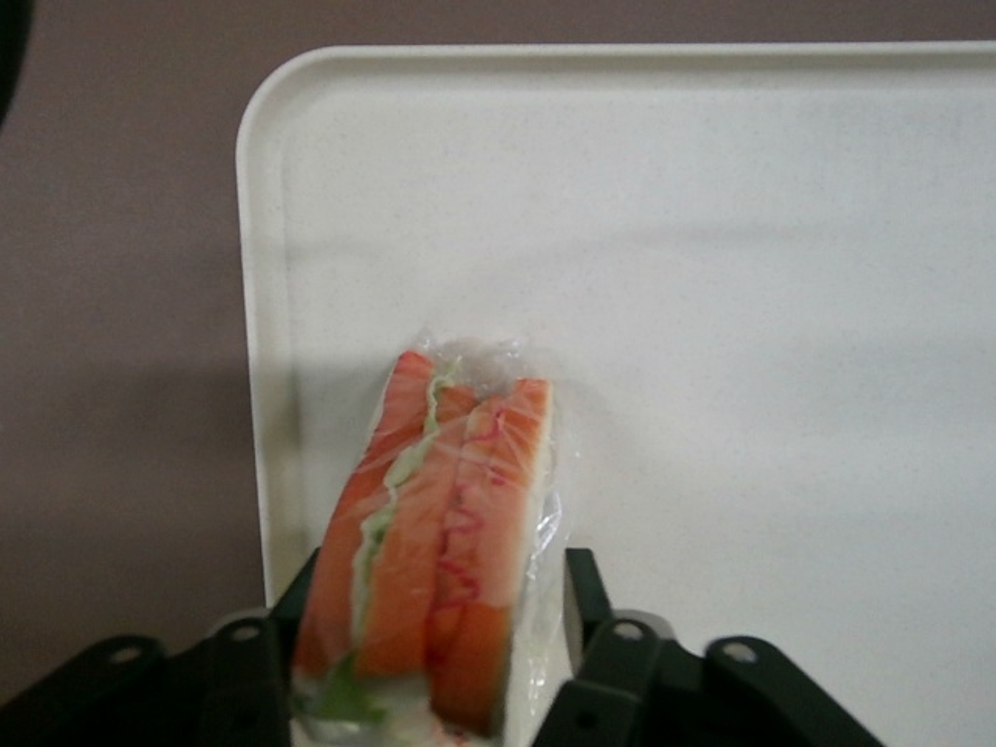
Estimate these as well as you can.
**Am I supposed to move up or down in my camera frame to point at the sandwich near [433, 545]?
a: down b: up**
b

